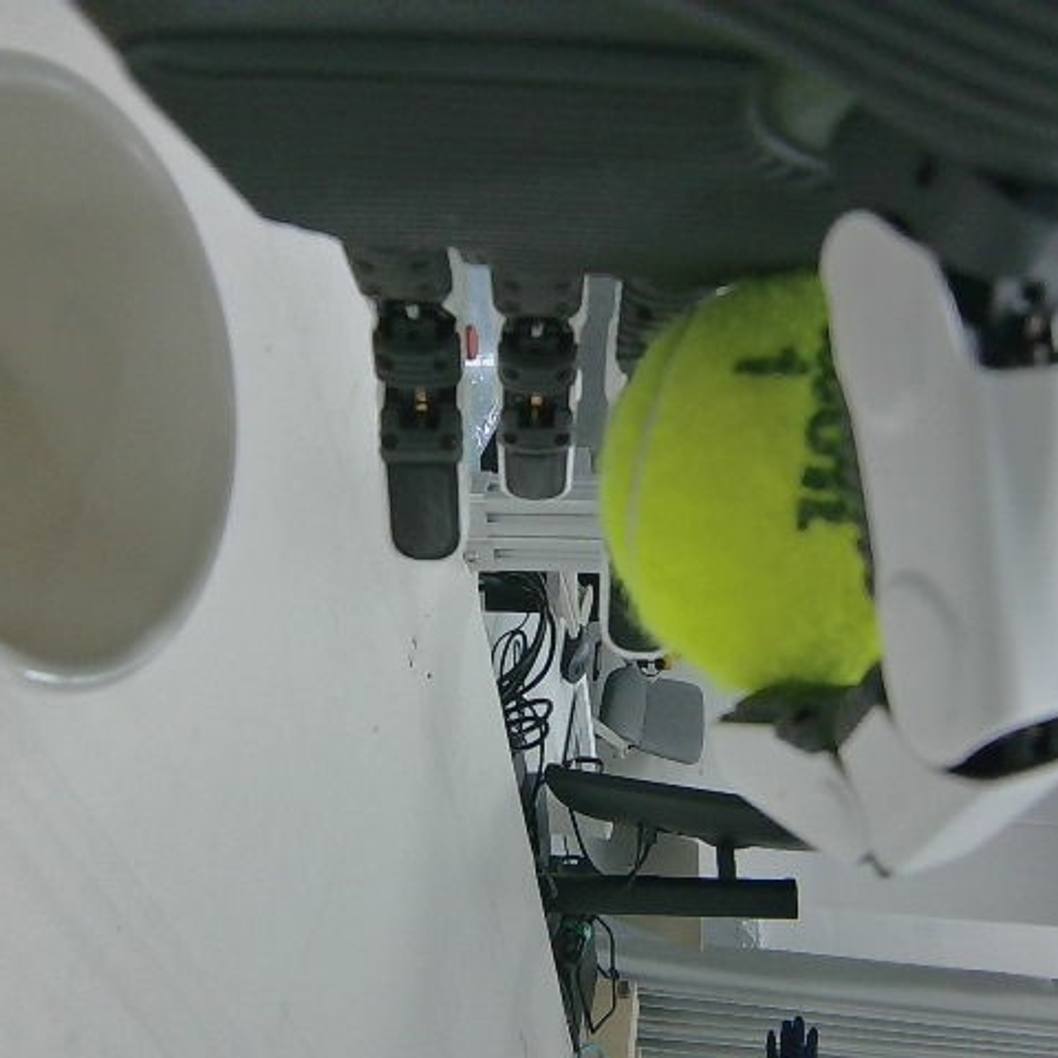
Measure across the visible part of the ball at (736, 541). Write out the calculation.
Real span ≈ 4.5 cm
Edge pixels: (700, 302), (759, 692)
Span in the image = √((759 − 700)² + (692 − 302)²) = 394 px
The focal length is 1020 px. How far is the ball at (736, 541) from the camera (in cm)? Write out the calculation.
Depth = focal length × real span / span in the image = 1020 × 4.5 / 394 = 11.6 cm
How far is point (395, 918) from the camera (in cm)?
57.8
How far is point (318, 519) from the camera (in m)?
0.461
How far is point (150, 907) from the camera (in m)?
0.339
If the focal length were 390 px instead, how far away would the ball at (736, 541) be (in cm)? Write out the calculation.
Depth = focal length × real span / span in the image = 390 × 4.5 / 394 = 4.5 cm
